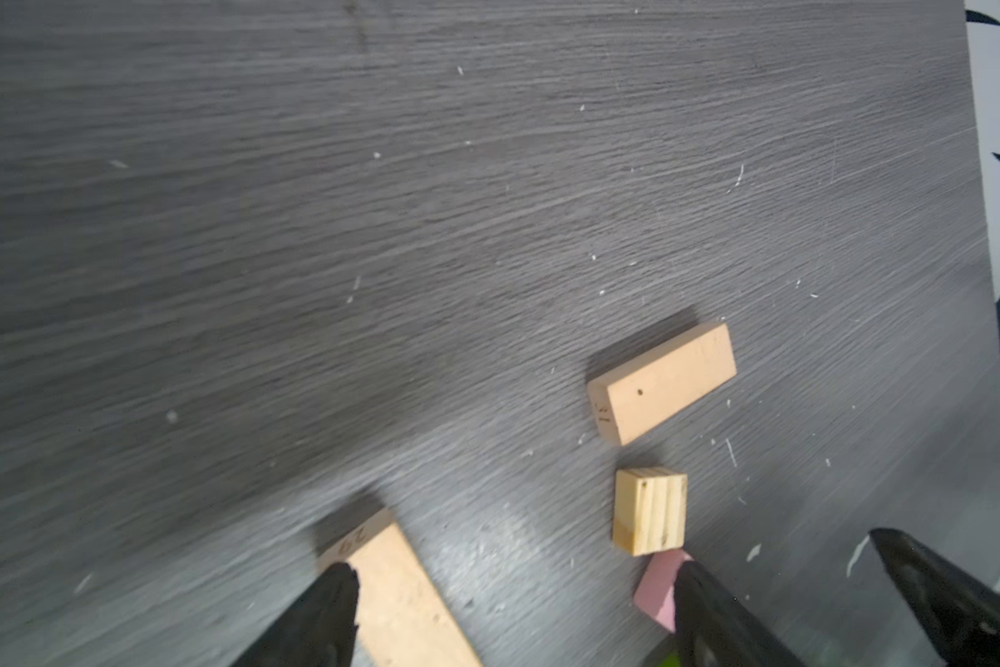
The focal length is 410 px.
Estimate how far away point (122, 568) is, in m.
0.11
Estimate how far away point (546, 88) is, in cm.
16.8
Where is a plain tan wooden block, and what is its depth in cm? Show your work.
Pixel: (645, 390)
Edges: (648, 351), (679, 410)
Apparent size = √((679 − 648)² + (410 − 351)²) = 67 px
Actual size ≈ 2.8 cm
Depth = focal length × actual size ÷ apparent size = 410 × 2.8 ÷ 67 = 17.1 cm
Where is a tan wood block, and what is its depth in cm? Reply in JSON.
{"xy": [412, 639], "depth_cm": 13.1}
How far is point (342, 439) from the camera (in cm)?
13.3
